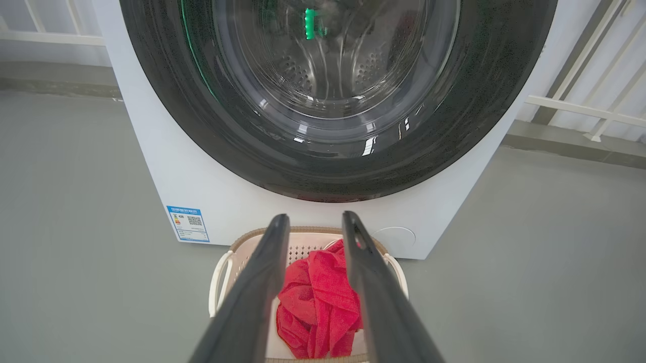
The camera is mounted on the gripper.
The clothes at <312, 298> is at a depth of 39 centimeters.
Relative to the camera, pixel <98, 214> sits at a depth of 58 centimeters.
From the viewpoint of this photo, pixel <491, 313> is 49 centimeters away.
